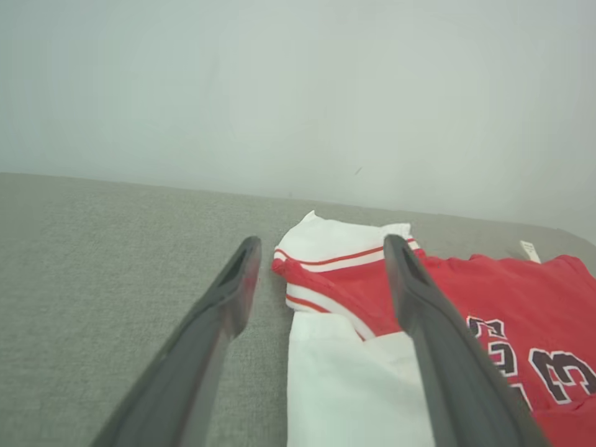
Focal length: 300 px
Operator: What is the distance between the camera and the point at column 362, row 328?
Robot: 208 millimetres
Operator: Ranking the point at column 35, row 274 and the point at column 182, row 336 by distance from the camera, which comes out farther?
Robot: the point at column 35, row 274
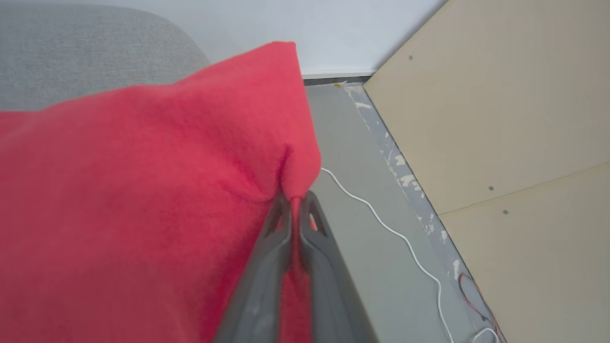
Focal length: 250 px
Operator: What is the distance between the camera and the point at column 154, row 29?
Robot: 315 millimetres
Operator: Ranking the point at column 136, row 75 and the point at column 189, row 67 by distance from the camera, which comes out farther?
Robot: the point at column 189, row 67
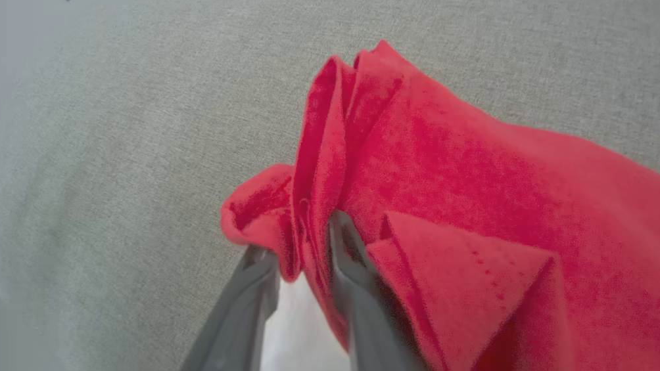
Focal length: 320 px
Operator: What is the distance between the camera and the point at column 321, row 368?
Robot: 138 millimetres
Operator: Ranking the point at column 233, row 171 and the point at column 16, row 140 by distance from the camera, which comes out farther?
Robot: the point at column 16, row 140
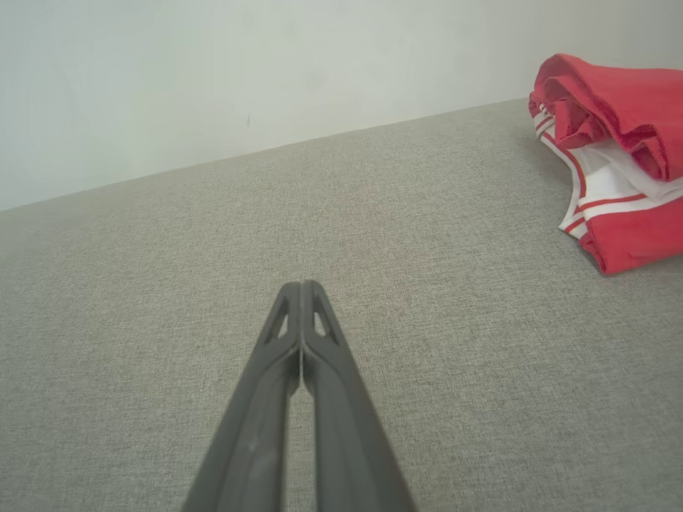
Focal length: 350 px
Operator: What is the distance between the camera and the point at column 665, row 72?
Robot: 264 millimetres
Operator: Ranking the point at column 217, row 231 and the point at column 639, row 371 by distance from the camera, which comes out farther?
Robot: the point at column 217, row 231
